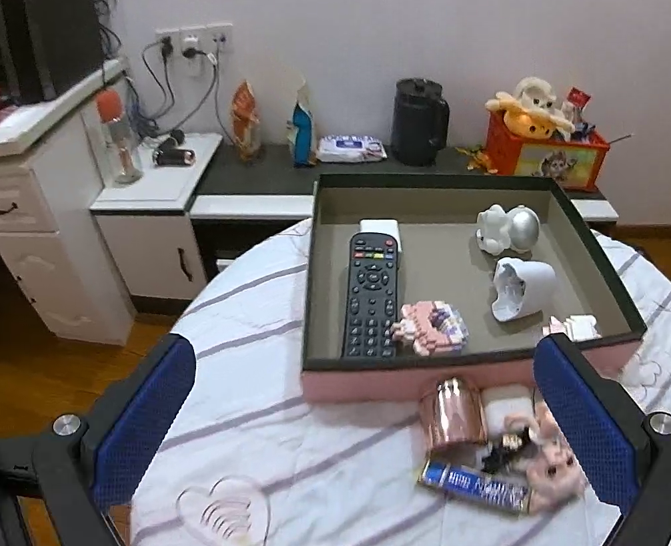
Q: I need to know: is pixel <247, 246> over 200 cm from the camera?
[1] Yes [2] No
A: [2]
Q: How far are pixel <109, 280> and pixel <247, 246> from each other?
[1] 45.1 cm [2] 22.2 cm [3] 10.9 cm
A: [1]
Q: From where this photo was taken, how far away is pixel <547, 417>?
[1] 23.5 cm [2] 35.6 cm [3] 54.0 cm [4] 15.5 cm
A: [1]
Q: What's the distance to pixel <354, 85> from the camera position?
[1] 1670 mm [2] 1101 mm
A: [2]
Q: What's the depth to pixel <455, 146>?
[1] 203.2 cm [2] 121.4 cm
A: [2]
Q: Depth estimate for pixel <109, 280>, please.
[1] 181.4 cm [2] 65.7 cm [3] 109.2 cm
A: [3]
